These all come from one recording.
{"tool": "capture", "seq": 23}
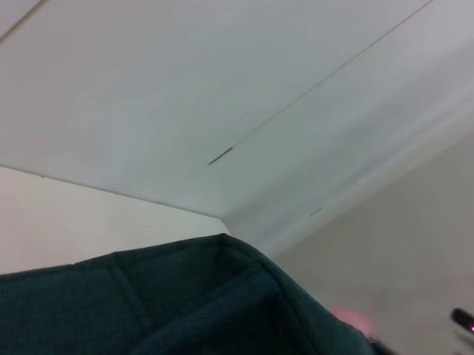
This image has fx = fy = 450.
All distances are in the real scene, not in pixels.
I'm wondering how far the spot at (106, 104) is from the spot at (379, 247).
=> roughly 120.5 cm
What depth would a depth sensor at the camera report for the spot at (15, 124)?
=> roughly 38.3 cm
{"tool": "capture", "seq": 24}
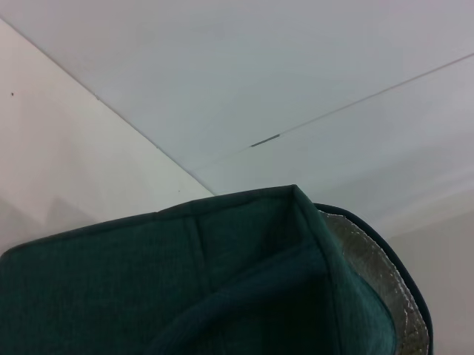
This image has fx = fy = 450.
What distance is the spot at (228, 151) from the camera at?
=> roughly 61.7 cm
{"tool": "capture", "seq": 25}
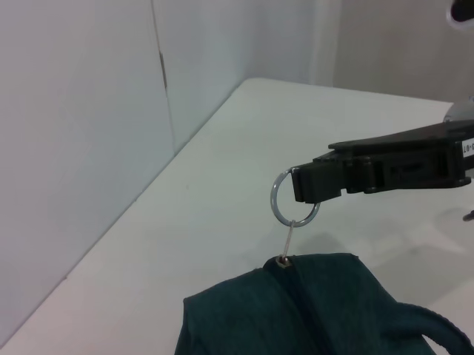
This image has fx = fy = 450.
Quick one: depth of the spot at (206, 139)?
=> roughly 63.7 cm
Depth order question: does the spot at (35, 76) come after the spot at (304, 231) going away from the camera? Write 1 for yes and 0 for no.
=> 0
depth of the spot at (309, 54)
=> roughly 112.9 cm
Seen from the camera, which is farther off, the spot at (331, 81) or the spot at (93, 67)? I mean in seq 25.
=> the spot at (331, 81)
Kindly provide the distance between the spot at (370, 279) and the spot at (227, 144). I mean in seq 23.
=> roughly 99.6 cm
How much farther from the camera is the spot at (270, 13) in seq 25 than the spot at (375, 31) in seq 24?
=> 34.5 cm
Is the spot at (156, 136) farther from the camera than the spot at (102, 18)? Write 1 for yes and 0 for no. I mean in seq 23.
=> 1
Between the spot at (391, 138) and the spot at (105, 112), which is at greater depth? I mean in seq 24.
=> the spot at (391, 138)
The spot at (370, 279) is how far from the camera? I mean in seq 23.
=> roughly 143.3 cm
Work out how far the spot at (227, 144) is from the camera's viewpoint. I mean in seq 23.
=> roughly 62.0 cm
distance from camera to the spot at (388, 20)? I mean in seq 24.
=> roughly 45.4 cm
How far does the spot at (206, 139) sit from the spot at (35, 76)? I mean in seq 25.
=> roughly 30.4 cm
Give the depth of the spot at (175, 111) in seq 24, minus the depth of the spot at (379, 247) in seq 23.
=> -93.7 cm
